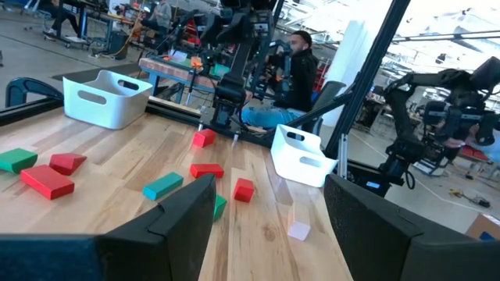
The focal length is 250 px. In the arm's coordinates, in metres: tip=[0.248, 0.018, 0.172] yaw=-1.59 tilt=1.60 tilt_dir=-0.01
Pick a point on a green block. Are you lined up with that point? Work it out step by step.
Green block: at (18, 159)
Going straight down, the gripper lands: below the image
Offset right in the image ~ -0.288 m
Offset up in the image ~ 0.214 m
Image right, in the arm's axes = (cos(yaw), sin(yaw)) = (cos(-1.59), sin(-1.59)) = (-0.019, -1.000)
Image up, in the arm's axes = (-sin(yaw), cos(yaw)) = (1.000, -0.019)
Move = offset right * image right + offset up * image up = -0.288 * (-0.019, -1.000) + 0.214 * (1.000, -0.019) = (0.219, 0.284) m
Target = tip + move = (0.248, 0.018) + (0.219, 0.284) = (0.467, 0.302) m
Length of the move = sqrt(0.219**2 + 0.284**2) = 0.359 m
Lined up (within 0.02 m)? 0.359 >= 0.02, so no
